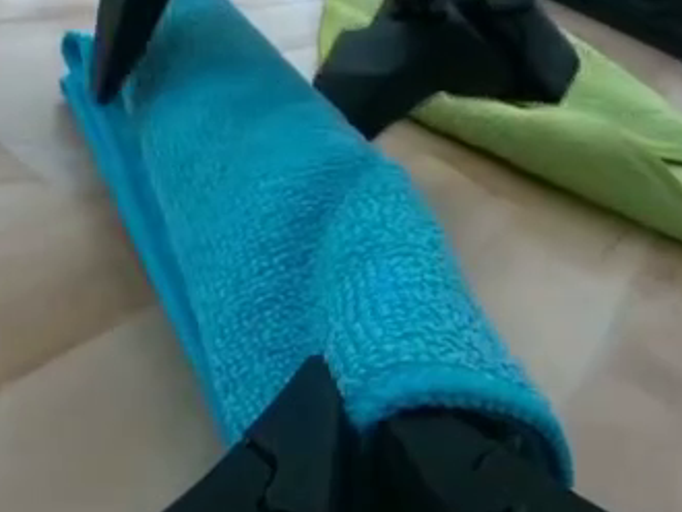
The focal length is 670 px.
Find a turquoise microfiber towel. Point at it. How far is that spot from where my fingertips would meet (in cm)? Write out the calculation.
Where the fingertips would meet: pixel (347, 388), depth ~ 11.0 cm
Turquoise microfiber towel: pixel (290, 242), depth ~ 13.1 cm
Forward = object depth - fingertip depth = 13.1 - 11.0 = 2.1 cm
Right of the fingertips ~ -0.9 cm
Down from the fingertips ~ -2.5 cm
Straight-line distance = sqrt(forward**2 + right**2 + down**2) = sqrt(2.1**2 + (-0.9)**2 + (-2.5)**2) = 3.4 cm
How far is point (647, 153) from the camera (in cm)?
25.9
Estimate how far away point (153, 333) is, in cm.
15.5
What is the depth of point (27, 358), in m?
0.139
